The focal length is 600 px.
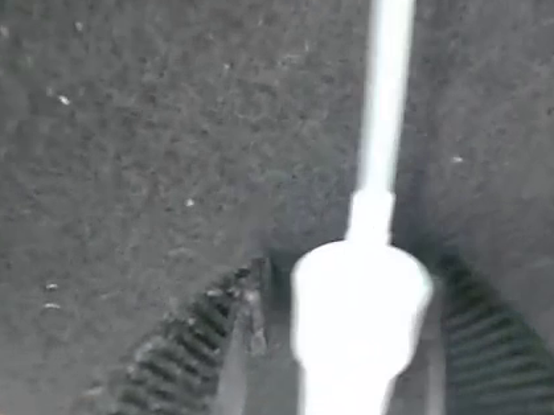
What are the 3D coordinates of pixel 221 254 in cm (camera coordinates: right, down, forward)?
(-1.2, 1.0, 12.8)

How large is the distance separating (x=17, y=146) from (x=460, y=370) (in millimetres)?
91

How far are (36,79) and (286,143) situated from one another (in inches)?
1.84

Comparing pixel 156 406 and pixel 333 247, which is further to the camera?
pixel 333 247

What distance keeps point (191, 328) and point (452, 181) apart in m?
0.057

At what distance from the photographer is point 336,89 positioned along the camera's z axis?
0.360 ft

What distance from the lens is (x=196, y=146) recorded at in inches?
4.59

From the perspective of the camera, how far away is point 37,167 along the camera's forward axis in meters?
0.121

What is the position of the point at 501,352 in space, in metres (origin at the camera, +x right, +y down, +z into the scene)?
(0.037, 0.024, 0.096)

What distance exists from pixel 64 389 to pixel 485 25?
0.413 ft

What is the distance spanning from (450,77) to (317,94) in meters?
0.024

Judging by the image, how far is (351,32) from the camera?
0.105 meters

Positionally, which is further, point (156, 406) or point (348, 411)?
point (348, 411)

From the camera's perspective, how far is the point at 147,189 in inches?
4.79

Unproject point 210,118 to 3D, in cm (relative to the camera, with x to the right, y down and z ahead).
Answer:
(-1.2, -1.7, 11.4)

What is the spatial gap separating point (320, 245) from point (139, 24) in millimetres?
55

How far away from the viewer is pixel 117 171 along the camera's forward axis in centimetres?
12.0

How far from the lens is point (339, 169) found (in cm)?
11.8

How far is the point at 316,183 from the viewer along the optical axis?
0.119 m

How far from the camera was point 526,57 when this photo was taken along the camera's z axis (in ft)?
0.340
